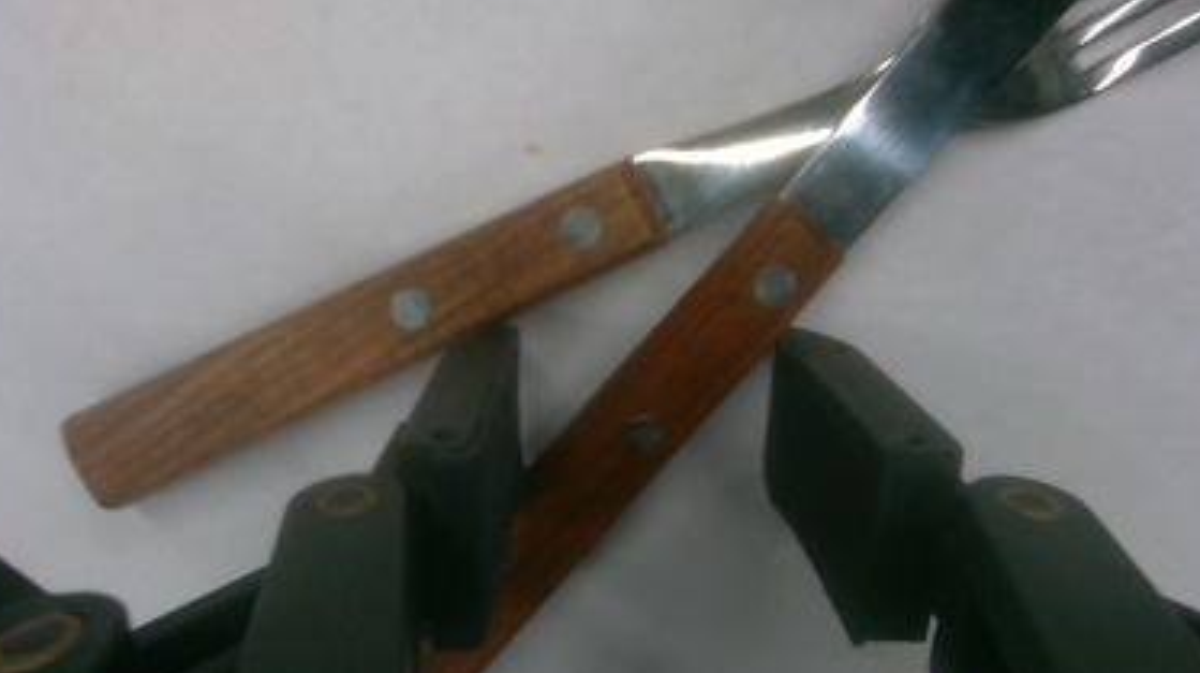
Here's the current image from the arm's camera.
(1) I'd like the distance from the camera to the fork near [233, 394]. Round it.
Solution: Roughly 10 cm from the viewpoint.
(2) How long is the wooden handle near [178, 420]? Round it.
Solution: Somewhere around 9 cm.
